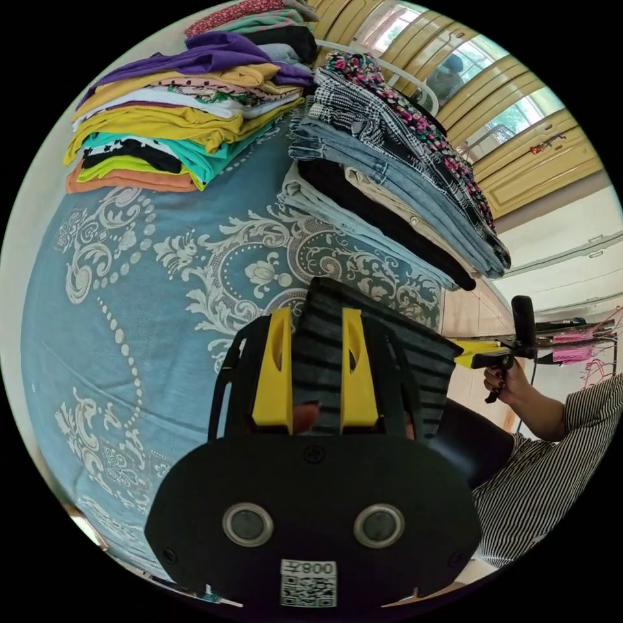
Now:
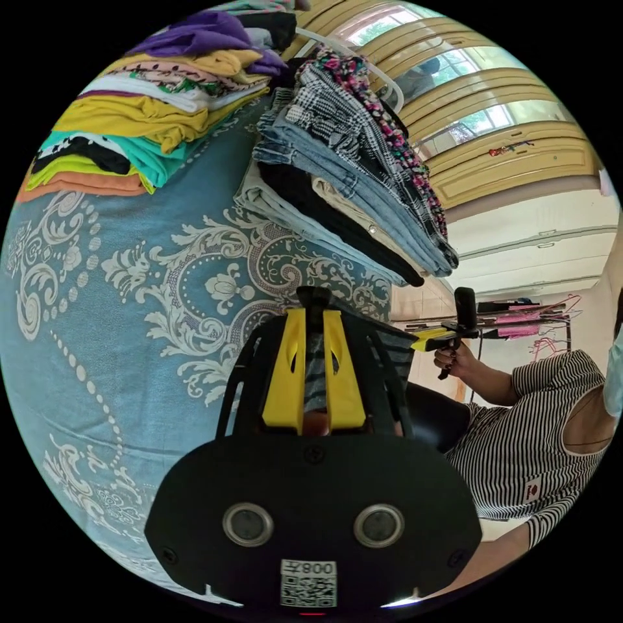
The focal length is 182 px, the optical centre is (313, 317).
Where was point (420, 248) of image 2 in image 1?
[467, 241]
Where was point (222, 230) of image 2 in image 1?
[265, 223]
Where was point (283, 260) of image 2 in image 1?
[323, 252]
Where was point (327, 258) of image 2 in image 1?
[369, 254]
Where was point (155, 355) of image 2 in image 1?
[190, 328]
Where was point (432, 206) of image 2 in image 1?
[472, 192]
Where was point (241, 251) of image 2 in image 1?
[282, 241]
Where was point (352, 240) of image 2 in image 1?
[394, 234]
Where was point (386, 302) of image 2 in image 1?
[434, 305]
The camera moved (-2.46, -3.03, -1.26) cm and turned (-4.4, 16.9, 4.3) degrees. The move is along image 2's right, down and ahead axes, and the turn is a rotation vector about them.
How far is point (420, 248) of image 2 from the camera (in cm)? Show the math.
In image 1: (467, 241)
Lens distortion: too large to triangulate
Depth by eye: about 25.8 cm
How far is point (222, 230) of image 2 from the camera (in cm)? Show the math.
In image 1: (265, 223)
Lens distortion: too large to triangulate
Depth by eye: about 21.2 cm
